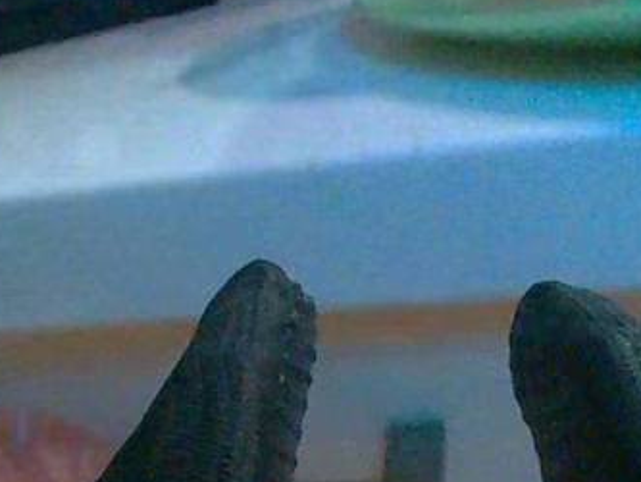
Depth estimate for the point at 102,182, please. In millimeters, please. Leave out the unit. 163
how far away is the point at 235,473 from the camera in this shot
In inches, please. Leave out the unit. 2.6
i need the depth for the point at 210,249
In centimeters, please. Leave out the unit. 16.3
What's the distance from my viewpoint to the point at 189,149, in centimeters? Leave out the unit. 17.0
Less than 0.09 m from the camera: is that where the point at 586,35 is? No.
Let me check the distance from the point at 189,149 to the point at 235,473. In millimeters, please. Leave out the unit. 114
